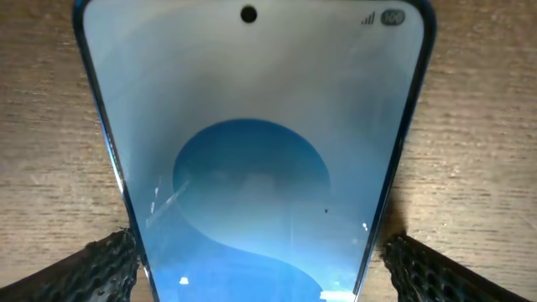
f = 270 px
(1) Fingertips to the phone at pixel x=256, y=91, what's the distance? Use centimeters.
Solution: 5.6
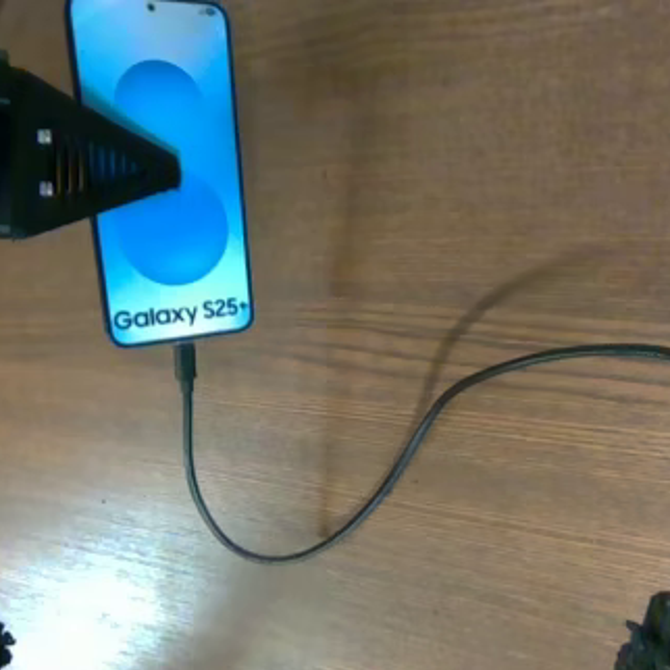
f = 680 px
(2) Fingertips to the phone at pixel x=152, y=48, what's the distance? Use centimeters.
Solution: 28.8
